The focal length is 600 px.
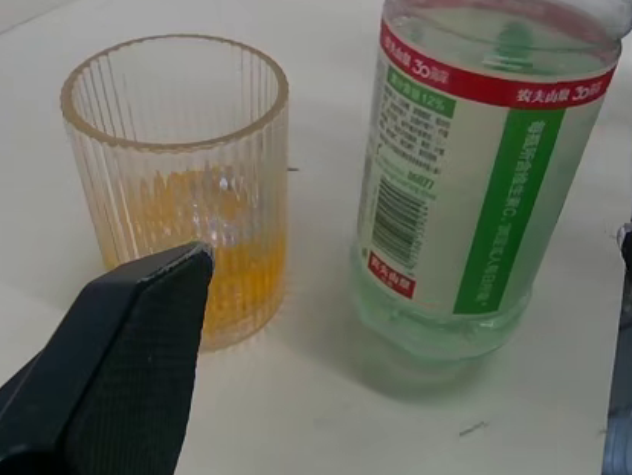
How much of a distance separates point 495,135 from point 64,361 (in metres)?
0.112

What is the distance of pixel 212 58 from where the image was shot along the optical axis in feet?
0.700

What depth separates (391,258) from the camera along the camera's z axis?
18.2 centimetres

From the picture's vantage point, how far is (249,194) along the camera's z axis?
0.613 feet

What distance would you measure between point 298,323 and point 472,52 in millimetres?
137

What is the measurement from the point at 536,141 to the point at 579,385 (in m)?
0.119

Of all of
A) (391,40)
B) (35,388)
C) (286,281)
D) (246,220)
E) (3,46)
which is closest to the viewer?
(35,388)

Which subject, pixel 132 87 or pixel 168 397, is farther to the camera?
pixel 132 87

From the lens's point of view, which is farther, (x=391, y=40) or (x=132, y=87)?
(x=132, y=87)

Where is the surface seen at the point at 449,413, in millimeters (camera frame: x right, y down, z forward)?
(47, 62, 214)

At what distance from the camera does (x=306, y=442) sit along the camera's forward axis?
206 millimetres

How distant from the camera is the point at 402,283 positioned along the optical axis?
185 mm

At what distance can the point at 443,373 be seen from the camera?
22.6 centimetres

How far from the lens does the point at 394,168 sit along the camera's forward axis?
0.164m

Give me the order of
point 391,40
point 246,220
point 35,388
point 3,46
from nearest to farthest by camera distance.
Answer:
point 35,388 < point 391,40 < point 246,220 < point 3,46

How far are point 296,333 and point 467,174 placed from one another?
0.110 meters

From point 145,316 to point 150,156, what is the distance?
0.331ft

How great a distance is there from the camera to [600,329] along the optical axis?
24.2 cm

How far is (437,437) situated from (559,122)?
0.384ft

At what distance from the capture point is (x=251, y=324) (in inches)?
9.11

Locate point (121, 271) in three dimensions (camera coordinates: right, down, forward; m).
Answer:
(-0.027, 0.004, 0.085)

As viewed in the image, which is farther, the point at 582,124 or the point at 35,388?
the point at 582,124

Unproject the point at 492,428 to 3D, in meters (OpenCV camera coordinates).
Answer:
(0.061, 0.066, 0.210)
